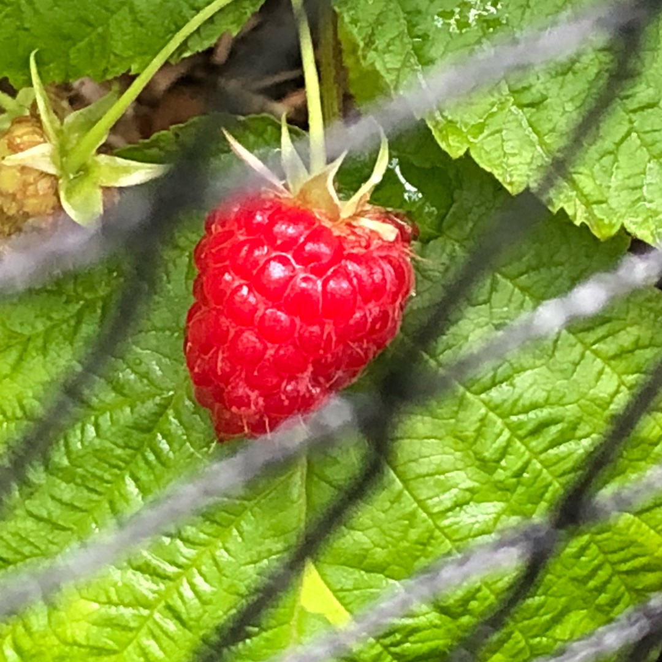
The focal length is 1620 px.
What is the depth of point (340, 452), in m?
0.159
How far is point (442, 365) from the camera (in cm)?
15.6
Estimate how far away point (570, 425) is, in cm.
15.7
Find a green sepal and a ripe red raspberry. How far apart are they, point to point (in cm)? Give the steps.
Green sepal: at (44, 106), depth ≈ 13.5 cm
Ripe red raspberry: at (290, 307), depth ≈ 13.4 cm
Offset in the image plane ≈ 2.7 cm
Depth offset = 13.5 - 13.4 = 0.1 cm
Distance = sqrt(offset in the image plane^2 + depth offset^2) = sqrt(2.7^2 + 0.1^2) = 2.7 cm
